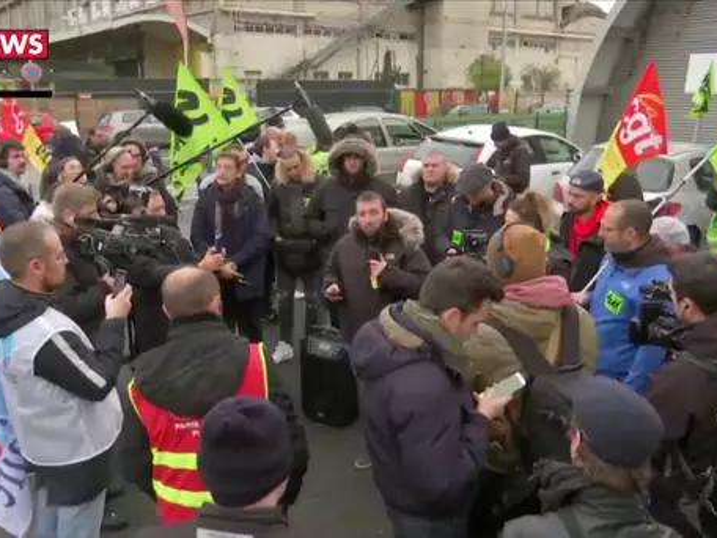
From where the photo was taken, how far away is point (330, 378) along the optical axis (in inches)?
206

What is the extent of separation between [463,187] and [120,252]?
259 centimetres

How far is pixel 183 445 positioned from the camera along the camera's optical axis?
266cm

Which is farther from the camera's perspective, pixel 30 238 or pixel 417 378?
pixel 30 238

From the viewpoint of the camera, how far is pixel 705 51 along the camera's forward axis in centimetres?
1499

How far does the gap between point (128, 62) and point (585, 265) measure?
49378 millimetres

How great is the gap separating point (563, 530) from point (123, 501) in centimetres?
331

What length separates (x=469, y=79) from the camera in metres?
53.3

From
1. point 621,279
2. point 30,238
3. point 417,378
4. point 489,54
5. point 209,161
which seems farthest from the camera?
point 489,54

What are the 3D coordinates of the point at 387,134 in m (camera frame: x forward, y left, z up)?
(15.48, -0.58, 2.68)

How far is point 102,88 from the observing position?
32.9m

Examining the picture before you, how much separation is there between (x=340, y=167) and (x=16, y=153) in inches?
130

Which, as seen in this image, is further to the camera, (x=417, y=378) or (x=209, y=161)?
(x=209, y=161)

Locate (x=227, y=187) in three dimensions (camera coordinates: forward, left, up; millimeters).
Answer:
(5811, 985, 607)

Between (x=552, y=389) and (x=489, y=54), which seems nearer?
(x=552, y=389)

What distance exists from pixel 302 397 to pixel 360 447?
60 cm

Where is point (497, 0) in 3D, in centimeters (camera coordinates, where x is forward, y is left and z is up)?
(5899, -1059, 2040)

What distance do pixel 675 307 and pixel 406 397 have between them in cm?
123

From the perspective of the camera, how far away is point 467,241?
508 centimetres

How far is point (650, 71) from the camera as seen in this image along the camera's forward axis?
5.71 meters

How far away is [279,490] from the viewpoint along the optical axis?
1.86m

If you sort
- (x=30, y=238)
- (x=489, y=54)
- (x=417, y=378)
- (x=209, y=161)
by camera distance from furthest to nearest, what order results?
(x=489, y=54) → (x=209, y=161) → (x=30, y=238) → (x=417, y=378)

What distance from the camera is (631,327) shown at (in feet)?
10.8
